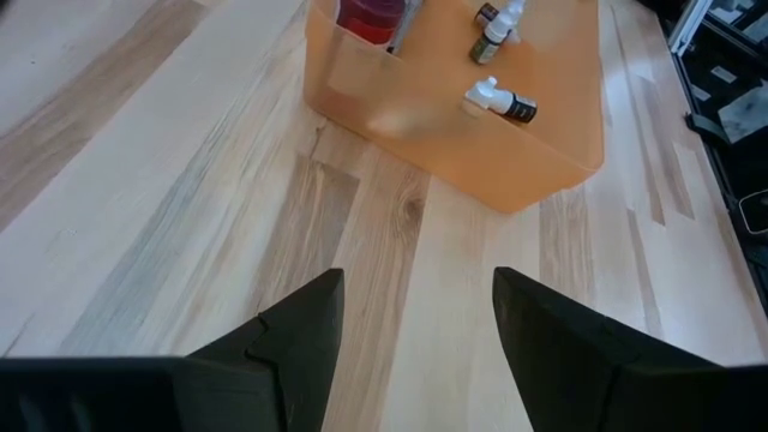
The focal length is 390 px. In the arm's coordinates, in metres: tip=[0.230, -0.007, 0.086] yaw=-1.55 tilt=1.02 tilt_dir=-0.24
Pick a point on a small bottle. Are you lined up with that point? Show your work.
Small bottle: at (484, 49)
Going straight down, the gripper lands at: (334, 368)
Error right in the image ≈ 0.104 m
Error up in the image ≈ 0.270 m
Image right, in the arm's axes = (cos(yaw), sin(yaw)) = (cos(-1.55), sin(-1.55)) = (0.021, -1.000)
Image up, in the arm's axes = (-sin(yaw), cos(yaw)) = (1.000, 0.021)
Move = error right × image right + error up × image up = 0.104 × (0.021, -1.000) + 0.270 × (1.000, 0.021) = (0.272, -0.098) m
Target = tip + move = (0.230, -0.007) + (0.272, -0.098) = (0.502, -0.105) m
Length of the move = √(0.272² + (-0.098)²) = 0.289 m
Lined up (within 0.02 m)? 0.289 ≥ 0.02, so no
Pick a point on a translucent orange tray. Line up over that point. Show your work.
Translucent orange tray: at (388, 95)
Going straight down, the gripper lands at: (334, 368)
Error right in the image ≈ 0.005 m
Error up in the image ≈ 0.133 m
Image right, in the arm's axes = (cos(yaw), sin(yaw)) = (cos(-1.55), sin(-1.55)) = (0.021, -1.000)
Image up, in the arm's axes = (-sin(yaw), cos(yaw)) = (1.000, 0.021)
Move = error right × image right + error up × image up = 0.005 × (0.021, -1.000) + 0.133 × (1.000, 0.021) = (0.133, -0.002) m
Target = tip + move = (0.230, -0.007) + (0.133, -0.002) = (0.363, -0.009) m
Length of the move = √(0.133² + (-0.002)²) = 0.133 m
Lined up already (within 0.02 m)? 0.133 ≥ 0.02, so no
